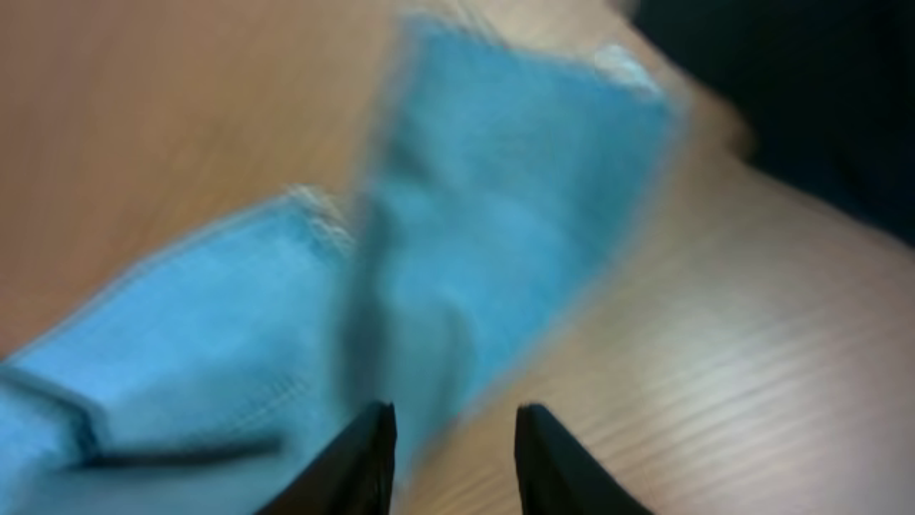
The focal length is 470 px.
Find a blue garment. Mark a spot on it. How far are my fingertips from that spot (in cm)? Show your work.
Where the fingertips would meet: at (452, 425), depth ≈ 9.5 cm
Blue garment: at (265, 328), depth ≈ 32.7 cm
Ahead = object depth - fingertip depth = 32.7 - 9.5 = 23.2 cm
Right of the fingertips ≈ -13.3 cm
Down from the fingertips ≈ 1.7 cm
Straight-line distance = √(ahead² + right² + down²) = √(23.2² + (-13.3)² + 1.7²) = 26.8 cm
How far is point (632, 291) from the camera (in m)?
0.237
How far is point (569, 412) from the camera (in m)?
0.270
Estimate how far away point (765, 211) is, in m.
0.207
